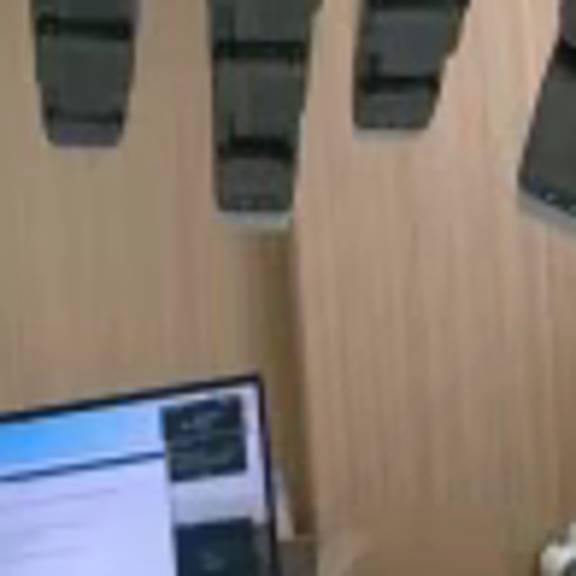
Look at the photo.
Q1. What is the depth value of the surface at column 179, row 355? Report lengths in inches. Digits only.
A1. 106.5

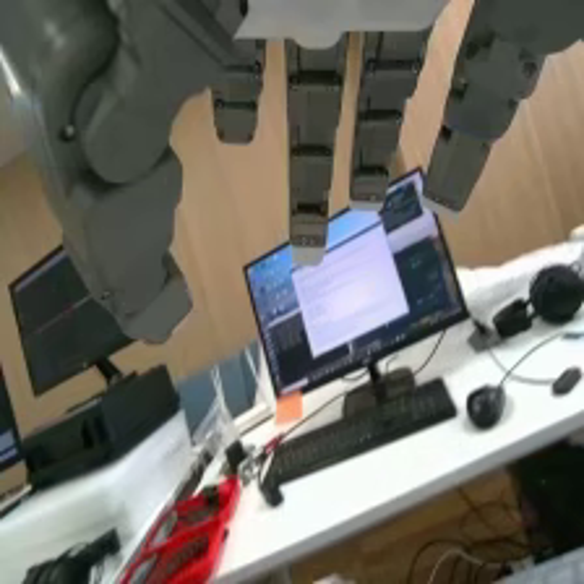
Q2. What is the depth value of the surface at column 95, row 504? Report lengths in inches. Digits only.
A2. 34.7

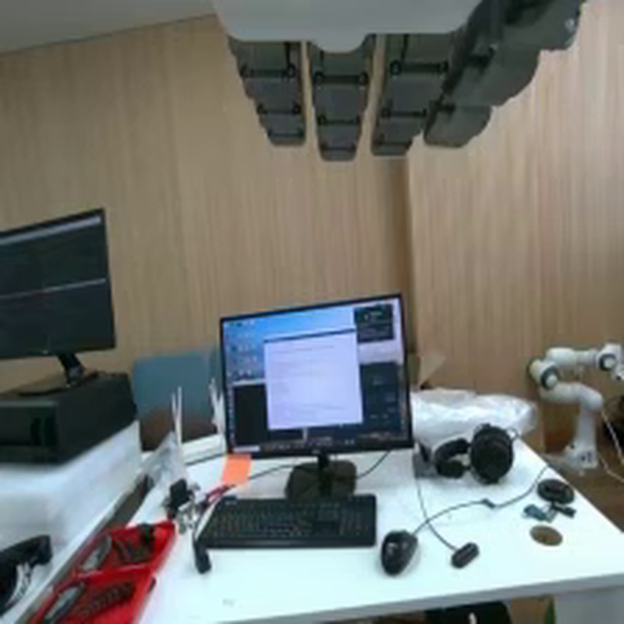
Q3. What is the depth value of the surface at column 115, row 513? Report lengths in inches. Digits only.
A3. 45.0

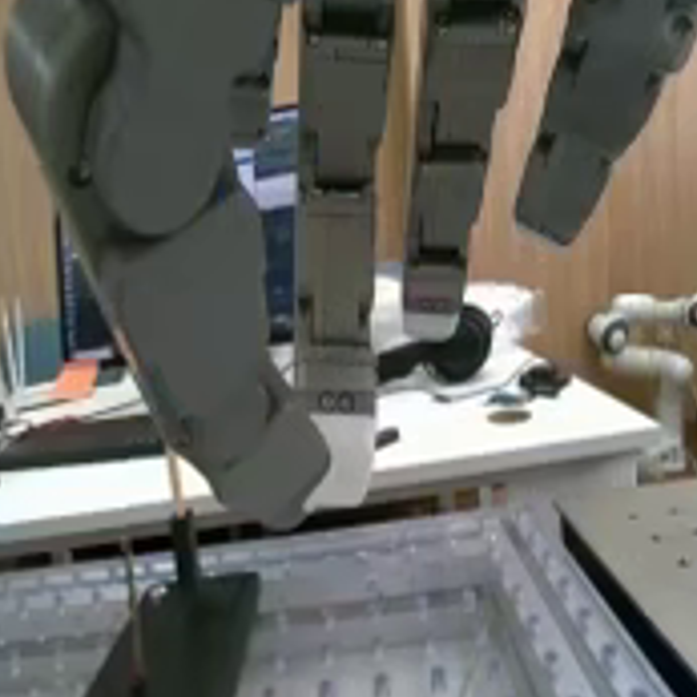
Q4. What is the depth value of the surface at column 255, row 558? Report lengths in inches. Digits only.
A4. 13.8

